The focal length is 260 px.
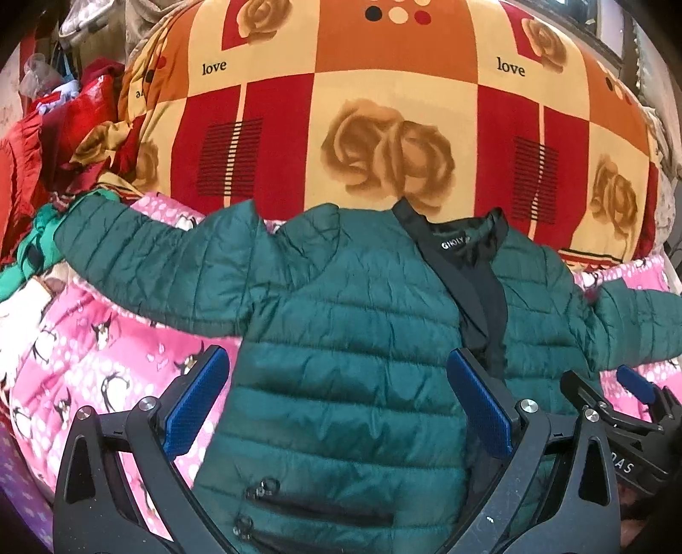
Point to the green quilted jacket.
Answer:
(342, 333)

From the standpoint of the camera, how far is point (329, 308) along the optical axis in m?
0.251

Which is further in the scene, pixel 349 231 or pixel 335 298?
pixel 349 231

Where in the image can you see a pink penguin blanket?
[85,341]

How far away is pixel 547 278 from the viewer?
30.6cm

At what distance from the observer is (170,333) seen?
258 mm

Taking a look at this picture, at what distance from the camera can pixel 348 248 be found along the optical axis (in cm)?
32.2

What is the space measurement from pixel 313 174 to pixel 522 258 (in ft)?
1.119

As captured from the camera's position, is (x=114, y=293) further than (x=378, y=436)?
Yes

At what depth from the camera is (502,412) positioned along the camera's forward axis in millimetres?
64

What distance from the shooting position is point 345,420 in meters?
0.184

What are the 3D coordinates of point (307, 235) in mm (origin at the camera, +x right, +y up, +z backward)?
(-39, 56, -330)

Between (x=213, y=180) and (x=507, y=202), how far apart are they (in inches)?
19.07

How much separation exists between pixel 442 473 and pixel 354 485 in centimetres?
7.0

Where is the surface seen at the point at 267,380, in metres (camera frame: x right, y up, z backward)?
(-0.059, -0.084, -0.203)

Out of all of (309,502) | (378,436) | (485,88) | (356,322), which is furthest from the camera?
(485,88)

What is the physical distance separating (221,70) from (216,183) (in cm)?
22.6

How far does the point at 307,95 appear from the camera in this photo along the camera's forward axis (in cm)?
33.6

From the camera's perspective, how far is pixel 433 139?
330 millimetres
